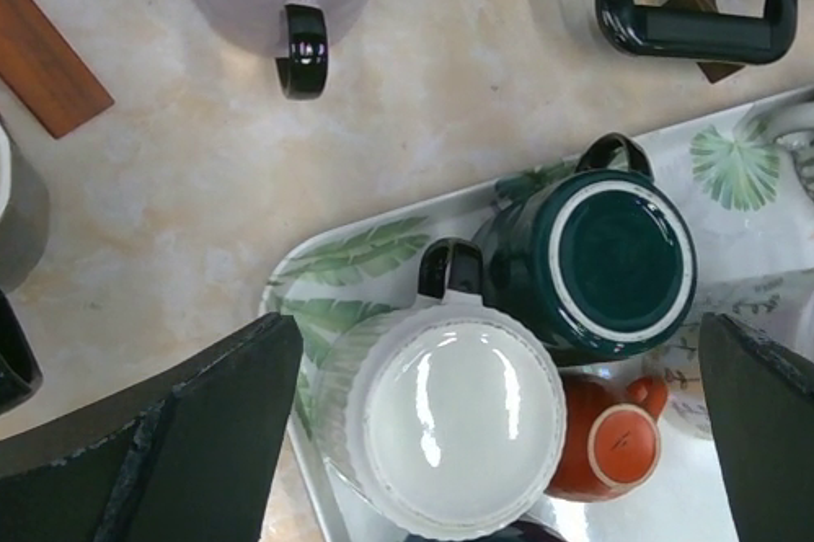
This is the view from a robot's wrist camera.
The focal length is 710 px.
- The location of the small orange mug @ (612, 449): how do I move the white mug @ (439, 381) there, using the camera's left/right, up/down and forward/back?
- Right by 2.8in; down by 1.7in; forward by 2.6in.
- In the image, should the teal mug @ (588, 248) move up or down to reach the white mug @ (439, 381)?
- Down.
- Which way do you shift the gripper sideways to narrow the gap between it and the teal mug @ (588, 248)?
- Right.
